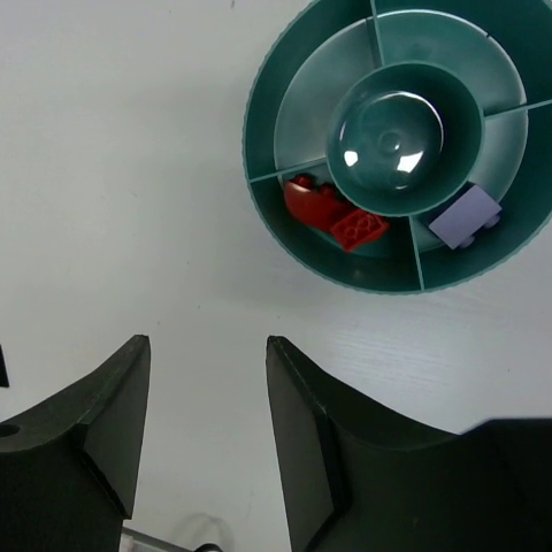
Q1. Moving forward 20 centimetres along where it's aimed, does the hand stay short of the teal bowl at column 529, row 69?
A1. no

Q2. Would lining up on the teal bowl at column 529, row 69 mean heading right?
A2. yes

